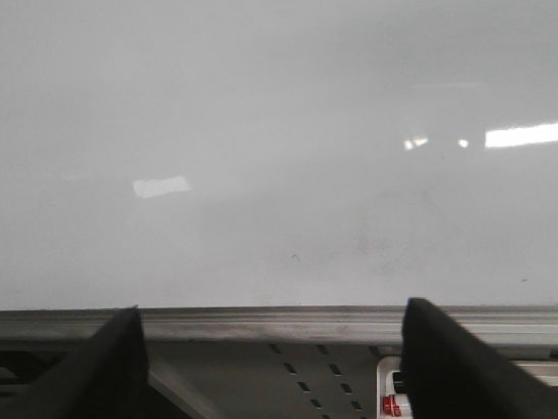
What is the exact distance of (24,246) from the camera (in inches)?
12.54

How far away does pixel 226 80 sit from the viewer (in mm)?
248

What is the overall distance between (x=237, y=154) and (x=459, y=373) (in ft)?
0.612

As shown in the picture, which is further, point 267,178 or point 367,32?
point 267,178

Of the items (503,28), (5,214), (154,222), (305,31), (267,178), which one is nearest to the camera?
(503,28)

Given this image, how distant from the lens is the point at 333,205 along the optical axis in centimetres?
24.4

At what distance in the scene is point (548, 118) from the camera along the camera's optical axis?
207 mm

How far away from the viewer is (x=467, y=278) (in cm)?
23.0

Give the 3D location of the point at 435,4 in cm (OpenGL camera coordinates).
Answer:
(6.5, 8.5, -21.0)

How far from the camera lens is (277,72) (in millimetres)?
239

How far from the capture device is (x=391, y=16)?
0.217 meters

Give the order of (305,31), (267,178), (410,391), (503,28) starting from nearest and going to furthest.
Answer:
(410,391) → (503,28) → (305,31) → (267,178)

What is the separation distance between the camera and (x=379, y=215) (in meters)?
0.237

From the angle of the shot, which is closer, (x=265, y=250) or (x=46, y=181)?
(x=265, y=250)

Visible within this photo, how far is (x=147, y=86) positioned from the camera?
0.264m

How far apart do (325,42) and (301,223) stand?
87mm

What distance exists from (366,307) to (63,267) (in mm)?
187

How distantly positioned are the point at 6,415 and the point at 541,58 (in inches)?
8.42

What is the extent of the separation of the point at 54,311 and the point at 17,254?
44 mm

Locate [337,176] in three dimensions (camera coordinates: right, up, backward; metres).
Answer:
(0.028, 0.016, -0.240)

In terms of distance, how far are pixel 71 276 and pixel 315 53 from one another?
20.0 centimetres

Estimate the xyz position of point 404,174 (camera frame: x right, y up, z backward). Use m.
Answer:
(0.057, 0.016, -0.229)

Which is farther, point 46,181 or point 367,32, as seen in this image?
point 46,181
